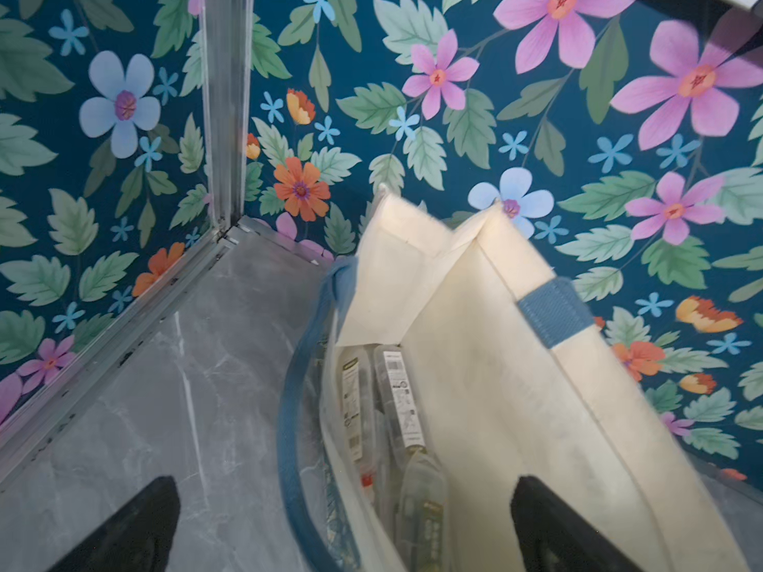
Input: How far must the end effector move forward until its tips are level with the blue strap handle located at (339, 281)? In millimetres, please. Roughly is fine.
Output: About 121 millimetres along the axis.
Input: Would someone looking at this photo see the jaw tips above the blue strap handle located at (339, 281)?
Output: No.
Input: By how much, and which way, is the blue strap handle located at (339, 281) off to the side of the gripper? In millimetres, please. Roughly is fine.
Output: Around 8 millimetres left.
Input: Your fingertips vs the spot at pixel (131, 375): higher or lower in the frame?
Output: The fingertips are lower in the frame.
